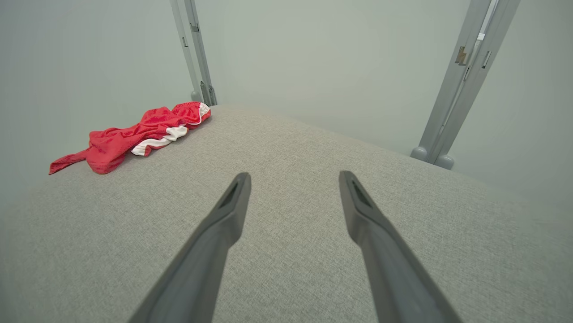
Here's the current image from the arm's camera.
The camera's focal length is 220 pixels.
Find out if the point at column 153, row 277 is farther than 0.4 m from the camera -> no
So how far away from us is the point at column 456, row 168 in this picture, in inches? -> 23.1 in
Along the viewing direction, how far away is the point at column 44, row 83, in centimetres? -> 60.5 cm
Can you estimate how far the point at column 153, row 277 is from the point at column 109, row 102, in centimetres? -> 78.7 cm
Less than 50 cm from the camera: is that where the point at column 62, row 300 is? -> yes
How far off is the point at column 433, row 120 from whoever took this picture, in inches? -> 22.4 in
